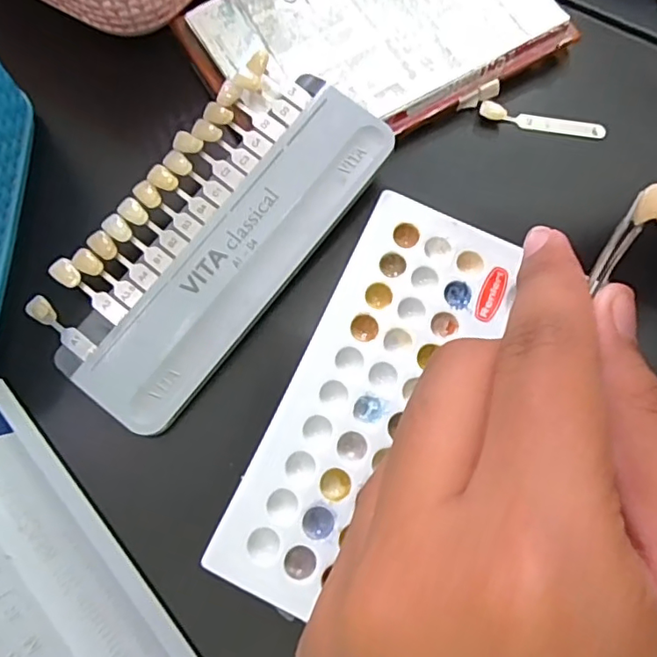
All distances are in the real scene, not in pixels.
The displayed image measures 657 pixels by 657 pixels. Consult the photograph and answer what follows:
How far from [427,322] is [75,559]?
141 mm

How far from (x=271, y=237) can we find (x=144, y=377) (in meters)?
0.068

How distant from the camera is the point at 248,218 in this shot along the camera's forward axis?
0.678ft

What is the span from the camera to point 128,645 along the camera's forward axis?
165 mm

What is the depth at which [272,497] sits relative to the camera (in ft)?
0.609

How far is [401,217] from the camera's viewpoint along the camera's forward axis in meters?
0.215

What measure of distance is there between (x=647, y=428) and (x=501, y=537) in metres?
0.042

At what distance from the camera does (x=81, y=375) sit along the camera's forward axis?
0.646 ft

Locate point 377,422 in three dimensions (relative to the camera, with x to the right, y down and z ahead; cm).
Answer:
(1.7, 3.3, 19.4)

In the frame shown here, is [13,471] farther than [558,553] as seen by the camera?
Yes

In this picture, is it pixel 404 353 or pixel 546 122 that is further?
pixel 546 122

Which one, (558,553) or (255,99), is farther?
(255,99)

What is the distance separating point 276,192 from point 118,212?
59 millimetres

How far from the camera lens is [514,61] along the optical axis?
239mm

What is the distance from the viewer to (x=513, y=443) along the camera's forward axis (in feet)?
0.268

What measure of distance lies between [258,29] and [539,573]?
0.231m

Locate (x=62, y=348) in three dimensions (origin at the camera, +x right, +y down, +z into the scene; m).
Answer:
(-0.096, 0.007, 0.200)

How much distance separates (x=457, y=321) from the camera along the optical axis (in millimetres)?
206

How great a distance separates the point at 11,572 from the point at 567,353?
0.160 meters

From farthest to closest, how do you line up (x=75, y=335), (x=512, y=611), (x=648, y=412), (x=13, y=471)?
(x=75, y=335) → (x=13, y=471) → (x=648, y=412) → (x=512, y=611)

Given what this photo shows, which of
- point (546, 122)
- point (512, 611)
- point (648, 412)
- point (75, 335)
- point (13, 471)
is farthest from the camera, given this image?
point (546, 122)

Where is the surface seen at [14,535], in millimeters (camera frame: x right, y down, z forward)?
(-93, 61, 164)

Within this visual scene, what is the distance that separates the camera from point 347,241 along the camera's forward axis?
23.0cm
